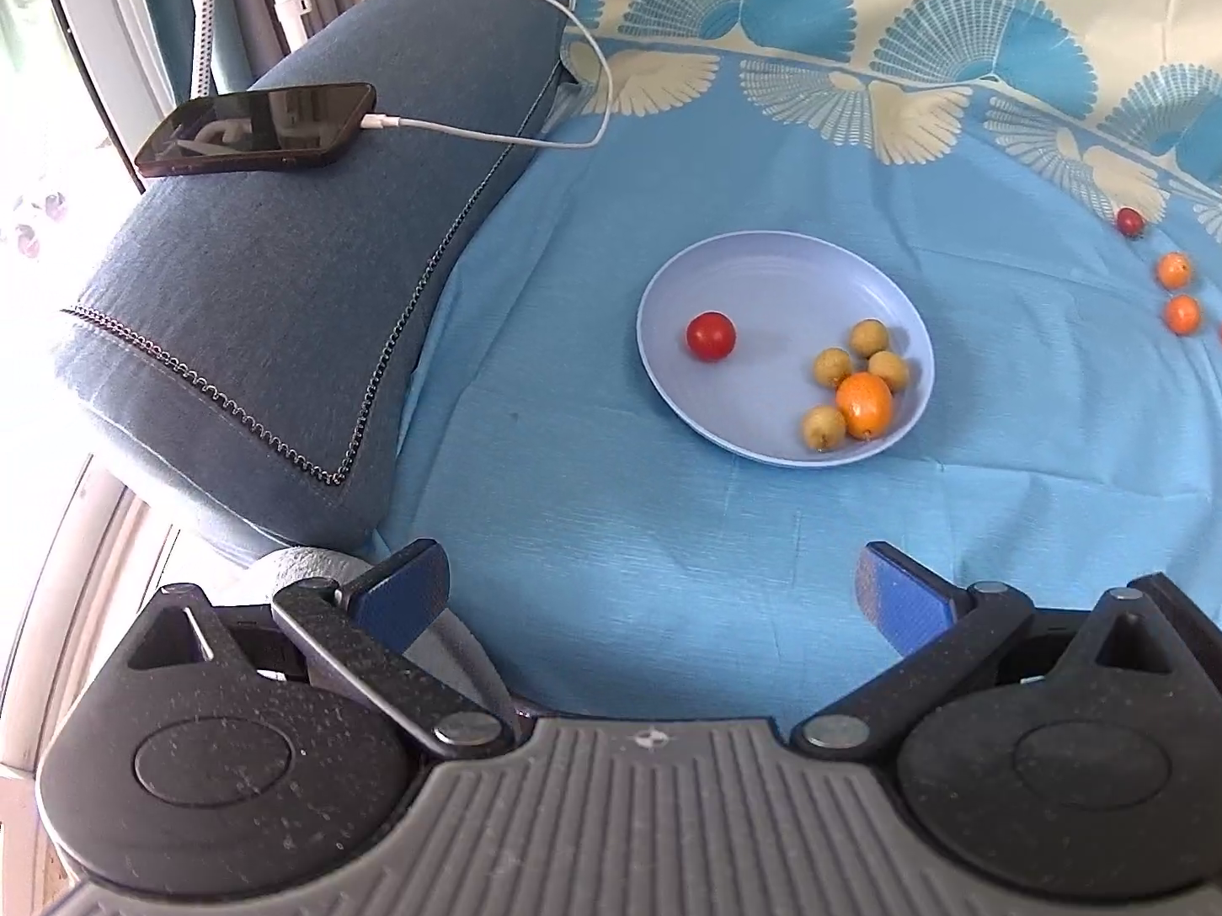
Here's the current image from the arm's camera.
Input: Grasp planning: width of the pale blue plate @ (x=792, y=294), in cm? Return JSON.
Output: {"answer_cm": 19.1}
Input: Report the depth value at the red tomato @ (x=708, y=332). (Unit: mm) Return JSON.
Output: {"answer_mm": 380}
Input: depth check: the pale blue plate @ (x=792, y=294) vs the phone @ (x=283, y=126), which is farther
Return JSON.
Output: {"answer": "pale blue plate"}
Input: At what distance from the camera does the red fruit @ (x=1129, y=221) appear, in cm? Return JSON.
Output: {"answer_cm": 47.6}
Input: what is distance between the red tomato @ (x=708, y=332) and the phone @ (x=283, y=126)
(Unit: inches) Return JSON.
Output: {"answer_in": 11.2}
